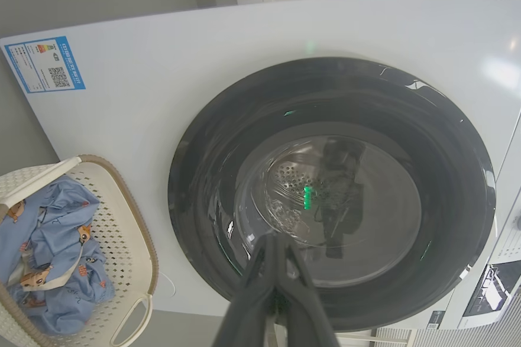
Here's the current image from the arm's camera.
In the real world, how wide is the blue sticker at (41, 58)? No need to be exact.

65 millimetres

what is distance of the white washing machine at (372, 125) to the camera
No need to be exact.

354 millimetres

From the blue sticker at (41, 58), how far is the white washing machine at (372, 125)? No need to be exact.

430 millimetres

